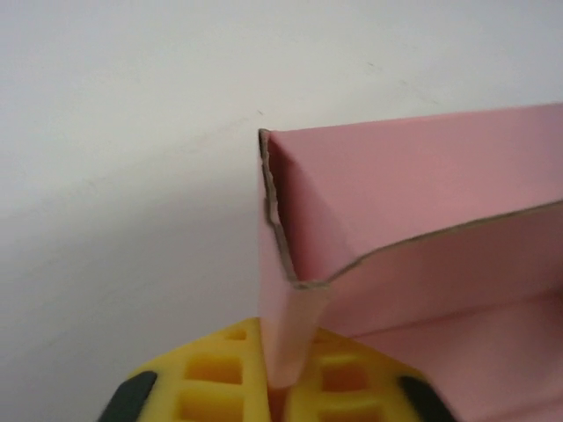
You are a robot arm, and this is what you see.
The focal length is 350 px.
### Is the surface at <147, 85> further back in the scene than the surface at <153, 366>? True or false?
True

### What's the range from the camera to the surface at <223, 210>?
Around 6.9 in

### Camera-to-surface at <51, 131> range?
Around 7.7 in

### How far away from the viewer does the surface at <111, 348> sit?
Around 5.2 in

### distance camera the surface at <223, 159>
Around 7.7 in

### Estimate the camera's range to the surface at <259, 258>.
Around 6.3 in

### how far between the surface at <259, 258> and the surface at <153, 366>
Around 3.7 in

